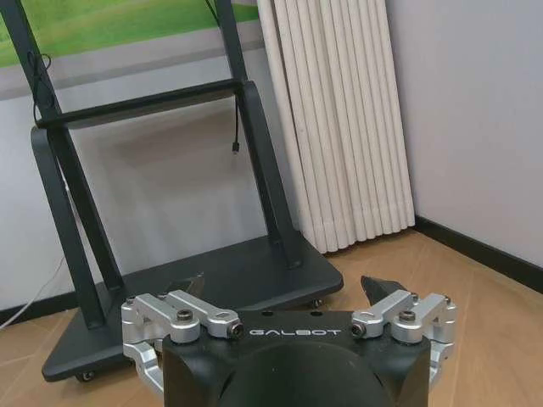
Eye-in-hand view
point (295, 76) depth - 0.940 meters
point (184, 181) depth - 1.094 meters
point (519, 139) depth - 0.686 meters
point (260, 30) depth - 1.021 meters
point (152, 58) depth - 0.990 meters
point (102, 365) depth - 0.693 meters
